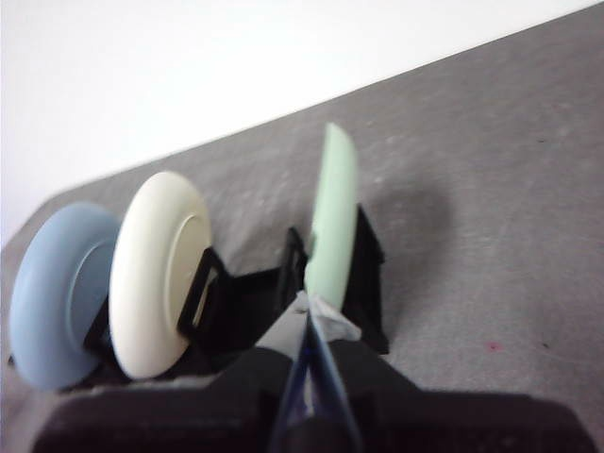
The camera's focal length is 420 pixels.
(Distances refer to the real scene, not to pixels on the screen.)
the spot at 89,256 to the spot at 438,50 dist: 0.59 meters
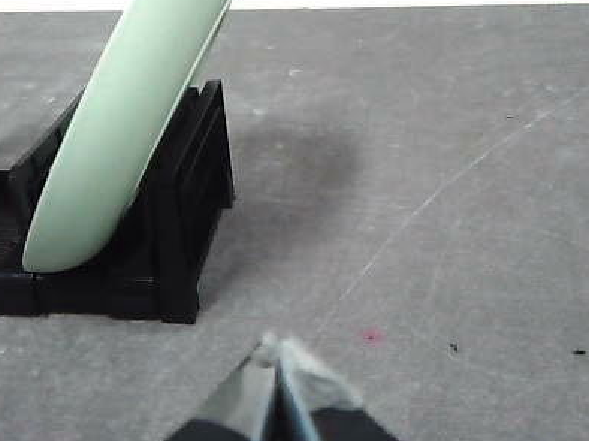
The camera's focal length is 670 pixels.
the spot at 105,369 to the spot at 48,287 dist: 0.05 meters
